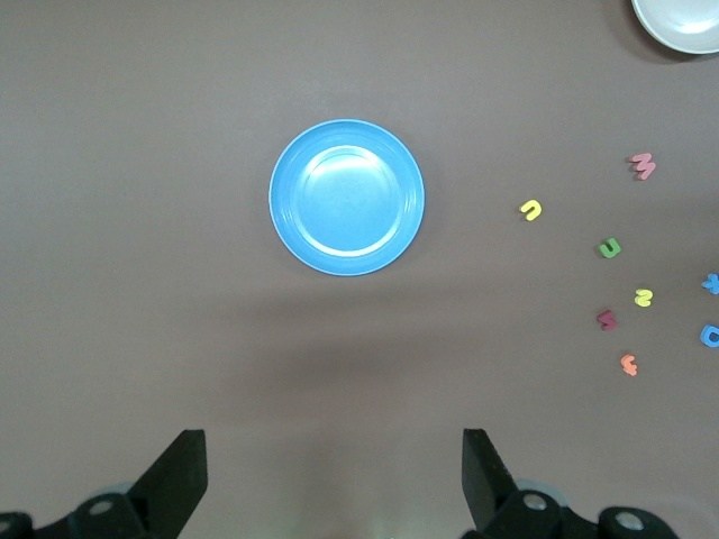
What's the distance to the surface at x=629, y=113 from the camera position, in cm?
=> 57.2
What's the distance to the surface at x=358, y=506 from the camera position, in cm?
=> 66.4
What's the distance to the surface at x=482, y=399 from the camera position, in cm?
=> 63.9
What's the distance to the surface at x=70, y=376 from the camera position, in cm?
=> 61.1
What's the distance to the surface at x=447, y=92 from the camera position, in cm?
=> 55.9
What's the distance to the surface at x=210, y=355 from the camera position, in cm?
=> 61.3
